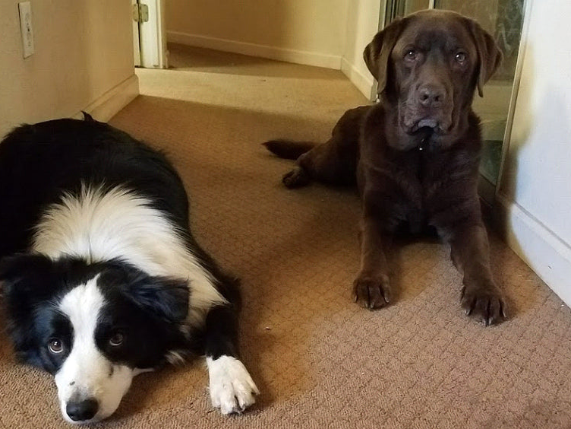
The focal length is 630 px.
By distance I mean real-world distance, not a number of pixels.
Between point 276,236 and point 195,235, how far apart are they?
10.0 inches

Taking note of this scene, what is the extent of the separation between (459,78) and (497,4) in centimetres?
63

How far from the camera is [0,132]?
1990 millimetres

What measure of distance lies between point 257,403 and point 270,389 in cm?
5

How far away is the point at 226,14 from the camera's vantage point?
4970 millimetres

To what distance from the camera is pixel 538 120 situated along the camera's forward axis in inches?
72.1

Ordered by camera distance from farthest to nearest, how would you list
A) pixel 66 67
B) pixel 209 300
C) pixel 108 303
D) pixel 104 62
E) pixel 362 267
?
pixel 104 62
pixel 66 67
pixel 362 267
pixel 209 300
pixel 108 303

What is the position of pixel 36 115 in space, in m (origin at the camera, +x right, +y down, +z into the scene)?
(-0.92, -0.37, 2.28)

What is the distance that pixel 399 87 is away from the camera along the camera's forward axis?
1.85 meters

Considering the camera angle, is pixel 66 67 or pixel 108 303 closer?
pixel 108 303

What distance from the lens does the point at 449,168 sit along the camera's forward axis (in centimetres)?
184

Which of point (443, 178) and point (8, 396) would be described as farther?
point (443, 178)

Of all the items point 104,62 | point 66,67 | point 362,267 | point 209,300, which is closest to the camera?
point 209,300

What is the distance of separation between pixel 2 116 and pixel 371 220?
4.02 feet

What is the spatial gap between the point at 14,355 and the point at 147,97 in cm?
242

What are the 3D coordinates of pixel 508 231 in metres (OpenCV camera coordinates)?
(0.68, 0.05, 1.97)

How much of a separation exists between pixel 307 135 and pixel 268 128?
8.0 inches

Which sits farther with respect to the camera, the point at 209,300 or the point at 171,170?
the point at 171,170

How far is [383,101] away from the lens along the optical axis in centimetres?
195

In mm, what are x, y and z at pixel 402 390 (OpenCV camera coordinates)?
(239, 359, 1303)

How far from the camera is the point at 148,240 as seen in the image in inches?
55.0

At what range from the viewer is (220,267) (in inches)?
68.7

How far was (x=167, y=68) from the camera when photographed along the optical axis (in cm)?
431
